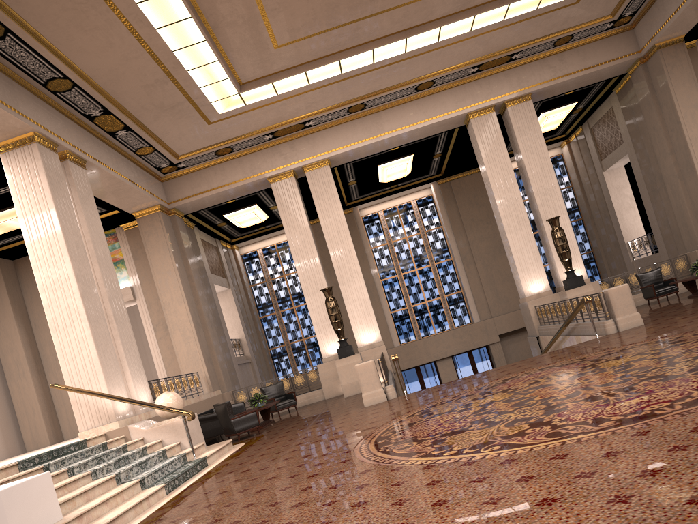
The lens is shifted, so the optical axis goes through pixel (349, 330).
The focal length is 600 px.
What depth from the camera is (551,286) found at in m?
23.5

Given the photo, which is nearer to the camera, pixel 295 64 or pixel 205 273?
pixel 295 64

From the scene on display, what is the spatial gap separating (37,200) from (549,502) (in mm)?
10272

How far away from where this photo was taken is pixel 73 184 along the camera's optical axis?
37.9 feet

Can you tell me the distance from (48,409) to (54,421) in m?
0.38

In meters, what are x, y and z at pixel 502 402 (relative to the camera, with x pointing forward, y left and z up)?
(7.15, -1.83, -0.85)

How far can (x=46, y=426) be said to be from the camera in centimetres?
1646

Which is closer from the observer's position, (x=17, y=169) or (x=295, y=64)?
(x=17, y=169)

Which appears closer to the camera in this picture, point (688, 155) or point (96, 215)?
point (96, 215)

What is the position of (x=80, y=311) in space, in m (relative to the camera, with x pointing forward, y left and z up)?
(10.44, 4.66, 0.34)

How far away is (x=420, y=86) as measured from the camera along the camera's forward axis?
52.1 feet

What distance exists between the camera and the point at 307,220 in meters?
16.7

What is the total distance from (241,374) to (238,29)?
1129 centimetres

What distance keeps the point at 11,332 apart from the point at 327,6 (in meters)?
11.9

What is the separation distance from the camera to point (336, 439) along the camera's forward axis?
321 inches

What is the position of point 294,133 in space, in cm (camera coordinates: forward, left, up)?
(1649, 149, 542)

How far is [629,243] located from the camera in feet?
68.1

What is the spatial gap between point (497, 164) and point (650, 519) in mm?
14964

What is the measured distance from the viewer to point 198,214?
1874 cm

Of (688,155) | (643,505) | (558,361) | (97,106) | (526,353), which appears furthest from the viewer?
(526,353)

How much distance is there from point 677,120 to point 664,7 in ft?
8.91

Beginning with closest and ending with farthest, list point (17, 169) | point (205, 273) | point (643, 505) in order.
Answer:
1. point (643, 505)
2. point (17, 169)
3. point (205, 273)

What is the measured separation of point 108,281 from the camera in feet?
38.5
